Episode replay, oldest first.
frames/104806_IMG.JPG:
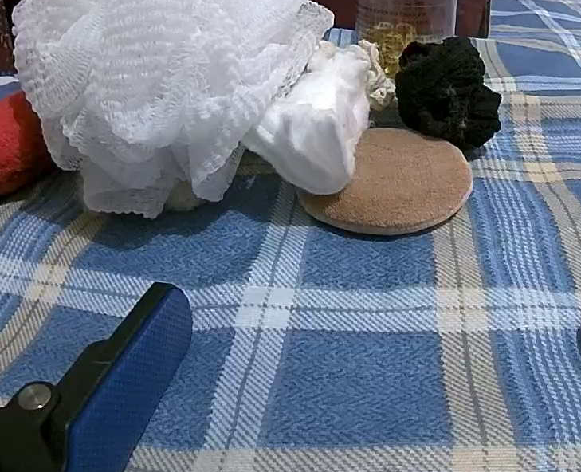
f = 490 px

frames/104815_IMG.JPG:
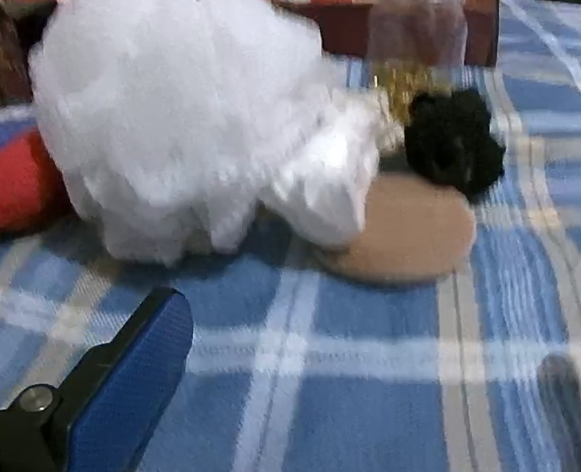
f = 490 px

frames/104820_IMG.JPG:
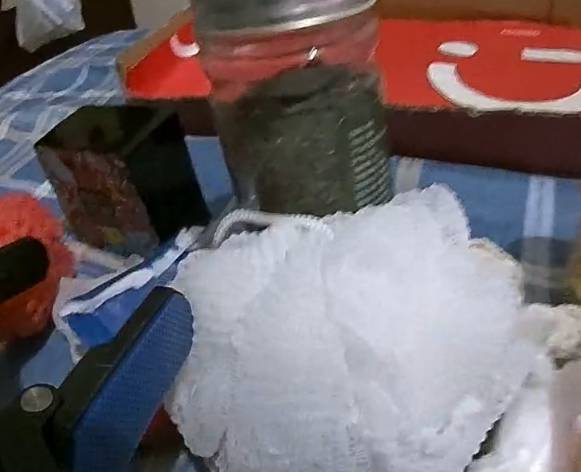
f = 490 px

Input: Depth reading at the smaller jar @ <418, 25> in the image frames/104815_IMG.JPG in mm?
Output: about 179 millimeters
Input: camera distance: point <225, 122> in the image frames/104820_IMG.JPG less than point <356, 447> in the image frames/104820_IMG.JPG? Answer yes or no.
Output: no
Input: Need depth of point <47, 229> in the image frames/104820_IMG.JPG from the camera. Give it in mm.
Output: about 205 millimeters
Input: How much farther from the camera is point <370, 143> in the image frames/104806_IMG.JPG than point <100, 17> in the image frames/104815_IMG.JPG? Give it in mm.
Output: 42 millimeters
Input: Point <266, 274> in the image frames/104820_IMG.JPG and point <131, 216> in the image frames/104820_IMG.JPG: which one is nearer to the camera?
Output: point <266, 274> in the image frames/104820_IMG.JPG
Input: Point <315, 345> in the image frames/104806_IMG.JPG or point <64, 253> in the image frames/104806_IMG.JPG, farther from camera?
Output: point <64, 253> in the image frames/104806_IMG.JPG
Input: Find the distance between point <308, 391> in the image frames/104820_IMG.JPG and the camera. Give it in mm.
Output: about 90 millimeters
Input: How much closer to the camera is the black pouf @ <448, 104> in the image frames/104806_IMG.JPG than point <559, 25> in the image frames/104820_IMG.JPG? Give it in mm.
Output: 230 millimeters
